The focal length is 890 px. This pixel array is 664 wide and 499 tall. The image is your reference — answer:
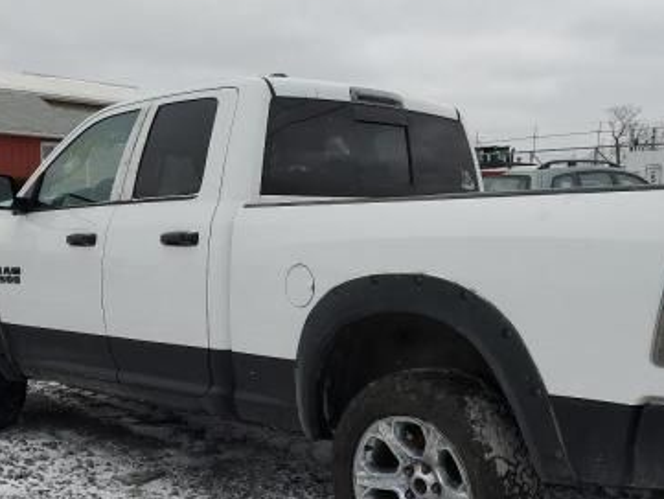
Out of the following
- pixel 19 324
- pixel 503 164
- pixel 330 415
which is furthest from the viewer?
pixel 503 164

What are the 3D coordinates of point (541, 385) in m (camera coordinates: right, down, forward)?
(0.66, 0.43, 2.73)

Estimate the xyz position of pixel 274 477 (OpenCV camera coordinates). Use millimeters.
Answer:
(-298, 1190, 4573)

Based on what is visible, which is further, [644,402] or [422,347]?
[422,347]

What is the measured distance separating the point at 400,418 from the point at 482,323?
51 cm

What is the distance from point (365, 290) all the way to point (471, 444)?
69 centimetres

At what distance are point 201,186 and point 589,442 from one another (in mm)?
2142

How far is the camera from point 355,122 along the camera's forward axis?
14.3ft

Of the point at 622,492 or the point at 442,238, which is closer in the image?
the point at 442,238

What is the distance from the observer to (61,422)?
5.74 m

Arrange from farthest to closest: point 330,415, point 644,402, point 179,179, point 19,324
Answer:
point 19,324 > point 179,179 > point 330,415 > point 644,402

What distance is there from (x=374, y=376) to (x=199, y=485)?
134 centimetres

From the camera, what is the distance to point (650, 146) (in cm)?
3285

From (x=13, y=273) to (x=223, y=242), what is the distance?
182 cm

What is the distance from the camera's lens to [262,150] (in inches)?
156

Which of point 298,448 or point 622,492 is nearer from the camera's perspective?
point 622,492

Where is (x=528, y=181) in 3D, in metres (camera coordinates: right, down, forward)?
(3.14, -1.08, 14.06)

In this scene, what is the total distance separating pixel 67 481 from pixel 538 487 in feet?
8.61

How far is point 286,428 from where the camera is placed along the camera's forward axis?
3668mm

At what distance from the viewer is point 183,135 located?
170 inches

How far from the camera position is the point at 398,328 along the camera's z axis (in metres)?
3.40

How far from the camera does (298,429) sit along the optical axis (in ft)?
12.0

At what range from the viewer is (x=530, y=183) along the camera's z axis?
14.0 m
